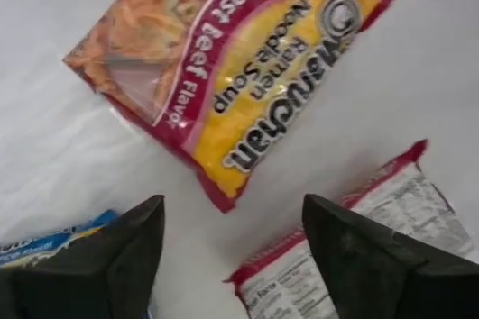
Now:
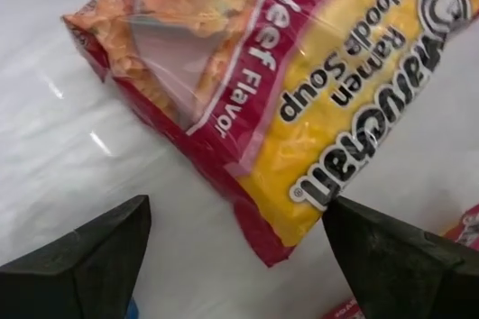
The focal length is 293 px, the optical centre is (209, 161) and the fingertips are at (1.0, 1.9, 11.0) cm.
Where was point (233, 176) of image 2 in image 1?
[187, 152]
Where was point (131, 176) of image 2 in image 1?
[123, 154]
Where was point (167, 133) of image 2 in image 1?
[140, 126]
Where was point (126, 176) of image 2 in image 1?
[120, 155]
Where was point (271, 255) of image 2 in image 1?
[223, 205]
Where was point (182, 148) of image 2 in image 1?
[152, 135]
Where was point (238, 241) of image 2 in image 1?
[201, 196]
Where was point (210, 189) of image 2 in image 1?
[178, 161]
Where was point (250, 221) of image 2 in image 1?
[206, 182]
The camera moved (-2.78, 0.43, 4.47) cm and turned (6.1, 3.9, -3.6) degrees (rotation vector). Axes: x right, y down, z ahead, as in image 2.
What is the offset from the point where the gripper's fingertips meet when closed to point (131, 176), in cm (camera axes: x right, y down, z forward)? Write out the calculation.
Match in image 1: (123, 154)
Lens distortion: small
With the camera's turn undone = (123, 154) rotated by (-6.1, -3.9, 3.6) degrees = (100, 179)
Shift in x = 100 - 131 = -31 px
Pixels from centre = 100 - 209 = -109 px
Depth = (focal length × move right - pixels from centre × move ahead) / shift = (293 × (-2.78) - (-109) × 4.47) / (-31) = (-814.54 - (-487.23)) / (-31) = -327.31 / (-31) = 10.6 cm
Right of the camera = (x - centre x) × depth / focal length = (131 - 209) × 10.6 / 293 = -2.8 cm
Down from the camera = (y - centre y) × depth / focal length = (176 - 161) × 10.6 / 293 = 0.5 cm
From the fingertips = (right, down, depth) - fingertips = (-2.8, 0.5, 10.6) - (1.0, 1.9, 11.0) = (-3.8, -1.4, -0.4) cm
Is that point where the fingertips would close? maybe
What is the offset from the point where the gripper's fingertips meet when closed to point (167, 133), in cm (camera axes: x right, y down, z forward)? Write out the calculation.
Match in image 1: (140, 126)
Lens distortion: small
With the camera's turn undone = (140, 126) rotated by (-6.1, -3.9, 3.6) degrees = (121, 152)
Shift in x = 121 - 167 = -46 px
Pixels from centre = 121 - 209 = -88 px
Depth = (focal length × move right - pixels from centre × move ahead) / shift = (293 × (-2.78) - (-88) × 4.47) / (-46) = (-814.54 - (-393.36)) / (-46) = -421.18 / (-46) = 9.2 cm
Right of the camera = (x - centre x) × depth / focal length = (167 - 209) × 9.2 / 293 = -1.3 cm
Down from the camera = (y - centre y) × depth / focal length = (133 - 161) × 9.2 / 293 = -0.9 cm
From the fingertips = (right, down, depth) - fingertips = (-1.3, -0.9, 9.2) - (1.0, 1.9, 11.0) = (-2.3, -2.8, -1.8) cm
Is that point where the fingertips would close? no
